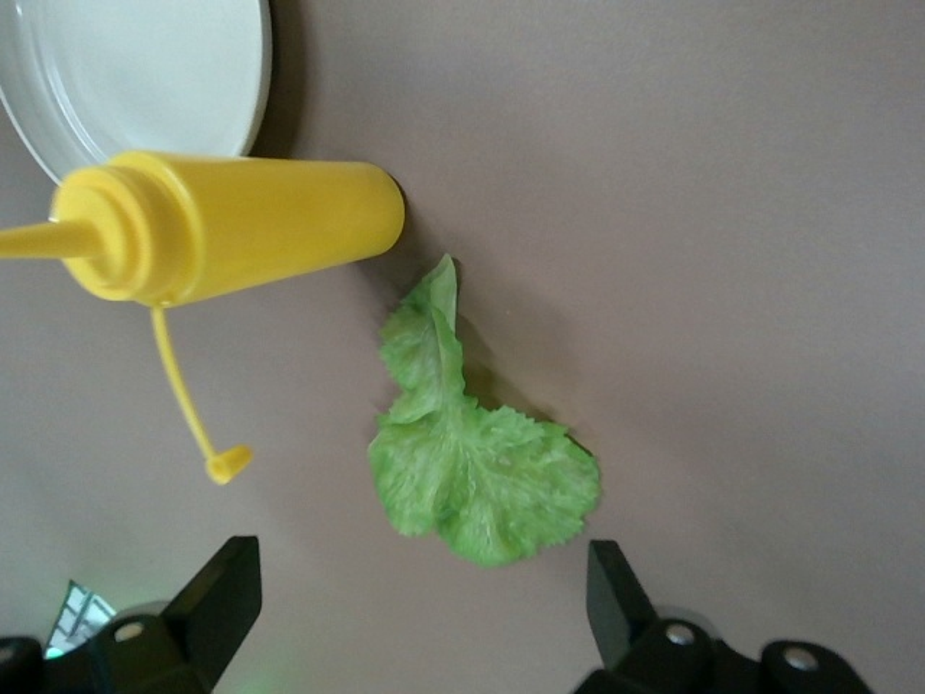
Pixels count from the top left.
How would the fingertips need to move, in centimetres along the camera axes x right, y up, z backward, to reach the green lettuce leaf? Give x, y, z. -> (2.8, -0.8, -12.4)
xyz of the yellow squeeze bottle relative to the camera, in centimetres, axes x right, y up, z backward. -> (-8.6, 3.3, -15.3)
